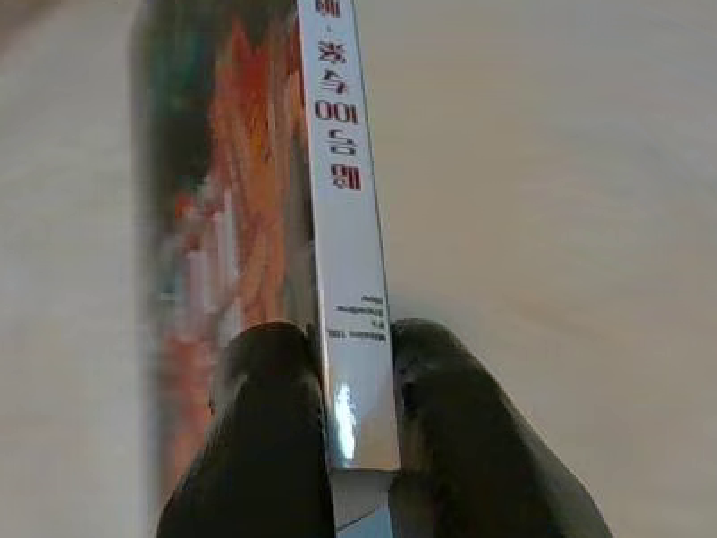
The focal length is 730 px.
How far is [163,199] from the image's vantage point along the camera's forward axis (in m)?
0.231

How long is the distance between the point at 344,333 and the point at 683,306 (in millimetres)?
304

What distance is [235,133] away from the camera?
0.515ft

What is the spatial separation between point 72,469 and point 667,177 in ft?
1.163

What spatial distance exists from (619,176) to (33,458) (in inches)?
13.99

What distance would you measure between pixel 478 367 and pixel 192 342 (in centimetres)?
12.3

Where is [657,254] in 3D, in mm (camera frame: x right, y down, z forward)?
(148, -6, 381)

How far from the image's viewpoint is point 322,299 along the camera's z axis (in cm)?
8.4

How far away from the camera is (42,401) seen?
0.359 m

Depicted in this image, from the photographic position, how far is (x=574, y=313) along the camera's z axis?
0.354 m

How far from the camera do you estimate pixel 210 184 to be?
182 mm

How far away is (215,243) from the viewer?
0.570ft

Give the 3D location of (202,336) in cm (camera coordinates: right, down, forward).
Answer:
(-3.9, 1.7, 18.0)

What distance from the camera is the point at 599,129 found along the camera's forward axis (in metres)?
0.488

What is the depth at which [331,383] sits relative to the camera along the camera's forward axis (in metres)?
0.080

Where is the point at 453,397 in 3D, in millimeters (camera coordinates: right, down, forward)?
(9, 13, 74)

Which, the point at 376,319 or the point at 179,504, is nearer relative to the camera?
the point at 179,504

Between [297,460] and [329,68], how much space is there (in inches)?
2.25

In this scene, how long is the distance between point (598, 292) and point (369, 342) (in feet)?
0.995
